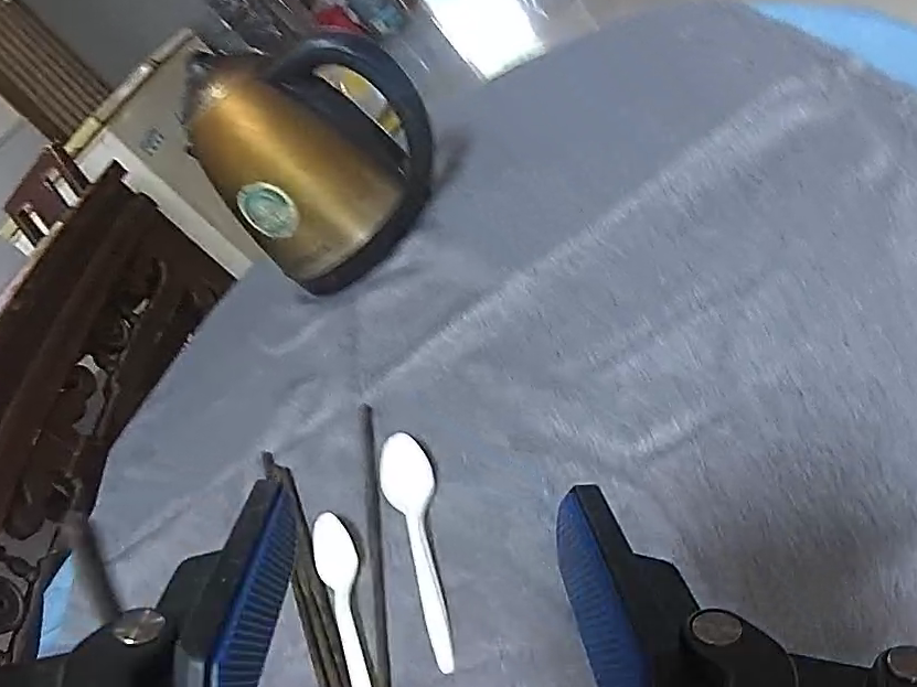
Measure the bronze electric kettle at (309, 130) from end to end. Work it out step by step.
Physical span ≈ 20.4 cm
Edge pixels: (249, 56), (399, 240)
Span in pixels = √((399 − 249)² + (240 − 56)²) = 237 px
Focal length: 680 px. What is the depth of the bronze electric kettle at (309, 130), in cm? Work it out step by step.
Depth = focal length × physical span / span in pixels = 680 × 20.4 / 237 = 58.5 cm
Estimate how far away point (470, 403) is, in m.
0.40
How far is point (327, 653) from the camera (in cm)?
33.3
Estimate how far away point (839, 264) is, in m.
0.28
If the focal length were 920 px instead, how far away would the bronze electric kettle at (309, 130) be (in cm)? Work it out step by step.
Depth = focal length × physical span / span in pixels = 920 × 20.4 / 237 = 79.2 cm
